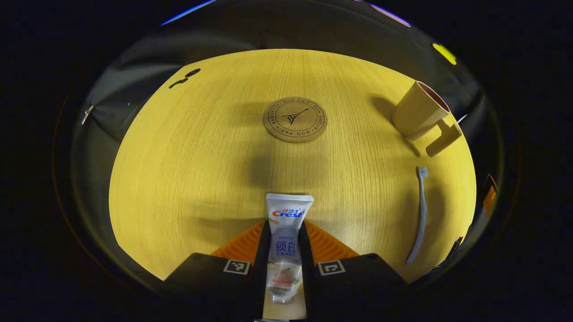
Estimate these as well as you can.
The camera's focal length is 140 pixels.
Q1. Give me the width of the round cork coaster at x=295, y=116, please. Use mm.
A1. 87 millimeters

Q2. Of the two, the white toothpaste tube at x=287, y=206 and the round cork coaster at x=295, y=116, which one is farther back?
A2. the round cork coaster

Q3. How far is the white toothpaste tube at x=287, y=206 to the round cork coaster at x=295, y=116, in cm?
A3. 13.0 centimeters

